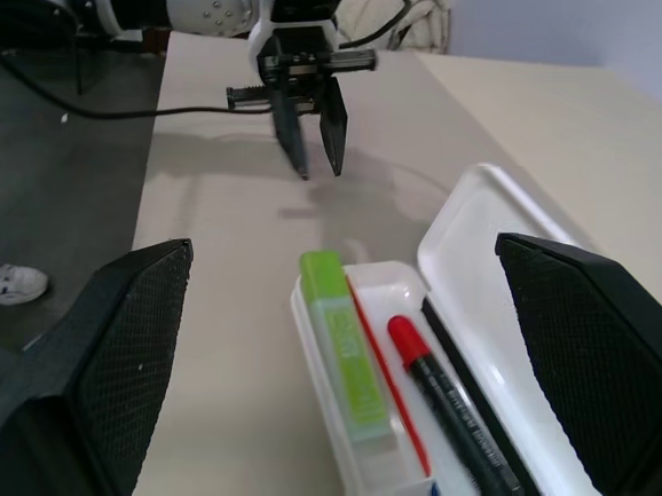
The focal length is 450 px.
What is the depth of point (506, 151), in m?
0.55
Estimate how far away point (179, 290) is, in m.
0.09
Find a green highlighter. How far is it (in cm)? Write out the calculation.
Pixel: (333, 317)
Opposite edges: (313, 252), (372, 436)
Size in pixels = √((372 - 313)² + (436 - 252)²) = 193 px
Actual size ≈ 11.8 cm
Distance from the camera = focal length × actual size / size in pixels = 450 × 11.8 / 193 = 27.5 cm
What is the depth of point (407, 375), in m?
0.27
